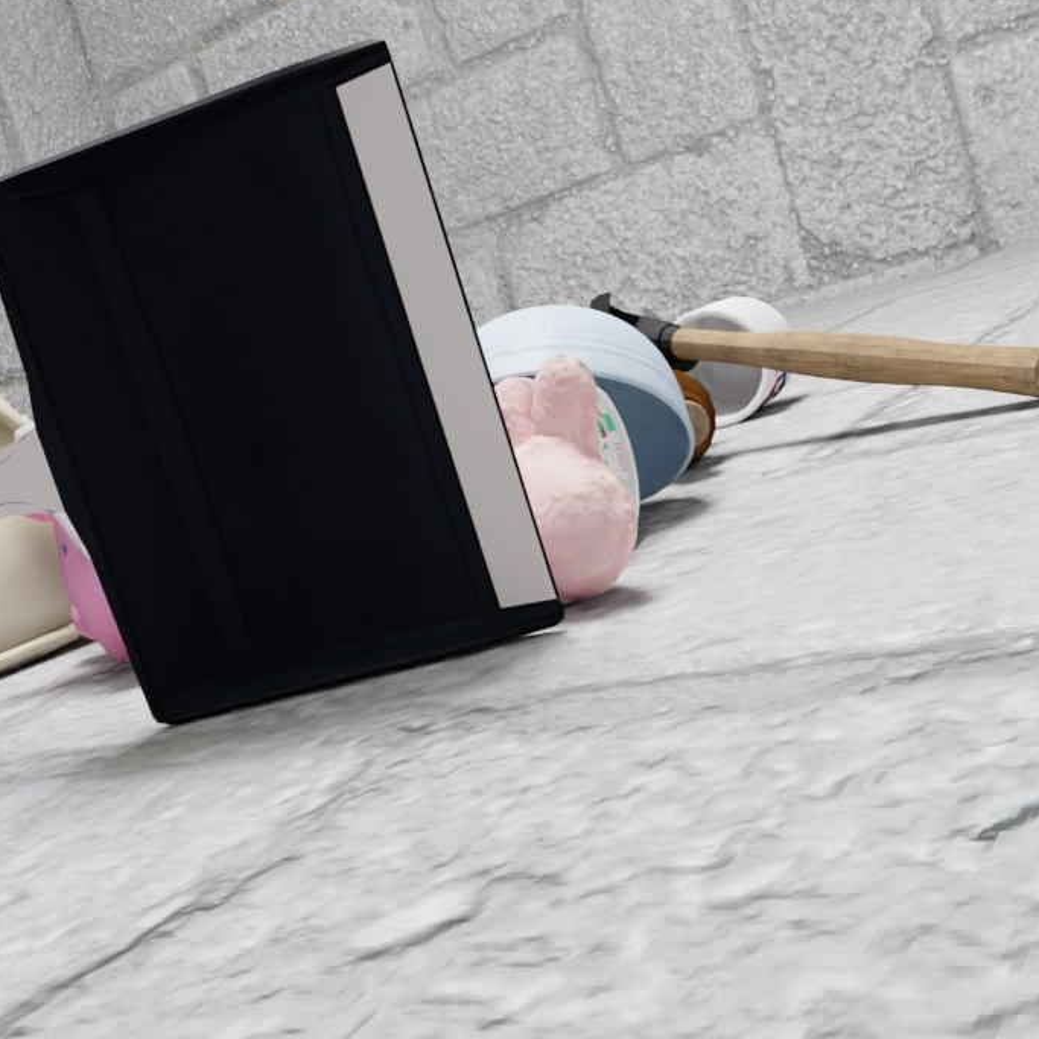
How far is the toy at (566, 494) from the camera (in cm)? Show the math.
Edges: (540, 368), (611, 587)
True size ≈ 9.9 cm
Size in pixels = √((611 - 540)² + (587 - 368)²) = 230 px
Focal length ≈ 1400 px
Distance from the camera = focal length · true size / size in pixels = 1400 · 9.9 / 230 = 60.3 cm
